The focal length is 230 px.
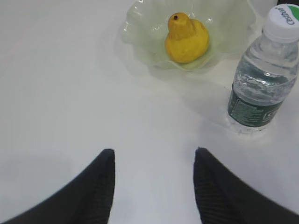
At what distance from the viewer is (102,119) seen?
0.378 metres

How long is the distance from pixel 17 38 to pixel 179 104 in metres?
0.409

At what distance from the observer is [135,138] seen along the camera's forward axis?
0.350 meters

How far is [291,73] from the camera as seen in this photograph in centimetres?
22.2

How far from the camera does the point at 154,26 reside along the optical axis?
0.453 metres

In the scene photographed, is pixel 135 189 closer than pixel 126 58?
Yes

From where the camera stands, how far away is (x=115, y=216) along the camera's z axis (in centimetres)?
29.8

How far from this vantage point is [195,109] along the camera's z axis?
1.176 feet

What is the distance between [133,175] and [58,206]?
261 mm

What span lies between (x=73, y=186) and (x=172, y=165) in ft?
0.822

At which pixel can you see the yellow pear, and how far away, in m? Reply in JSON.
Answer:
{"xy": [186, 38], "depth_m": 0.360}

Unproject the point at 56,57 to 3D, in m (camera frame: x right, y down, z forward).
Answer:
(-0.189, -0.096, 0.471)

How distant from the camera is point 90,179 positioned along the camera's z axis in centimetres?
8.6

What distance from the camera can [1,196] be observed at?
1.108ft

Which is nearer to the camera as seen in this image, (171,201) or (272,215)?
(272,215)

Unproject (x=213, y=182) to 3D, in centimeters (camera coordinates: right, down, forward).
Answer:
(2.5, 3.0, 9.0)

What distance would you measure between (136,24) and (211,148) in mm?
259

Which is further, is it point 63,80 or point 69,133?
point 63,80
